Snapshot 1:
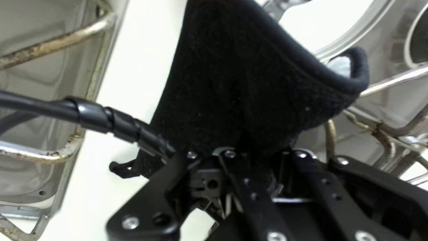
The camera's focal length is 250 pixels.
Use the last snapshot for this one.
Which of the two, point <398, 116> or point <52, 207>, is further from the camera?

point <398, 116>

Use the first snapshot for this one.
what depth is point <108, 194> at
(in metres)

0.248 meters

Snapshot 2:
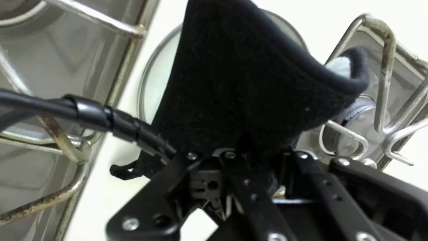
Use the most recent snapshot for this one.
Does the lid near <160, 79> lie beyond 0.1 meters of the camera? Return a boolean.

true

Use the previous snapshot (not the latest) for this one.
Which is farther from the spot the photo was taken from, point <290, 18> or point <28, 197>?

point <28, 197>

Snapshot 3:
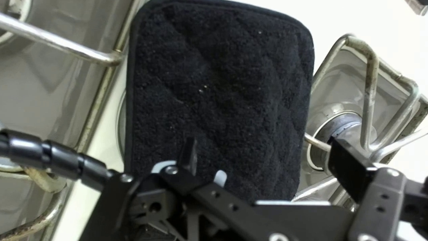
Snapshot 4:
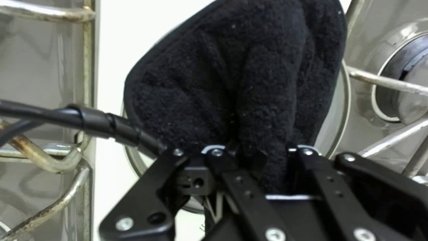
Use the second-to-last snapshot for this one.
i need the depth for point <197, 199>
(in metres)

0.090 meters

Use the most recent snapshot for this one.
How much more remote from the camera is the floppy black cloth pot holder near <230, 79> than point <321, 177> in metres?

0.030 meters

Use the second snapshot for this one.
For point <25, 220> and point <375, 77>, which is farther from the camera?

point <375, 77>

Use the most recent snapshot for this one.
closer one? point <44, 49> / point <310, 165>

point <310, 165>

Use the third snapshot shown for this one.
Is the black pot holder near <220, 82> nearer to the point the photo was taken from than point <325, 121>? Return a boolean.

true

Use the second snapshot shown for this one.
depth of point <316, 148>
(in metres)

0.333 meters

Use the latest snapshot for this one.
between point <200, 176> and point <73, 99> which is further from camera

point <73, 99>

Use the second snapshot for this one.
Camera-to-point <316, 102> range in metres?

0.105 meters

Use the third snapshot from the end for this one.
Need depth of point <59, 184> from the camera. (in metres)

0.230 meters

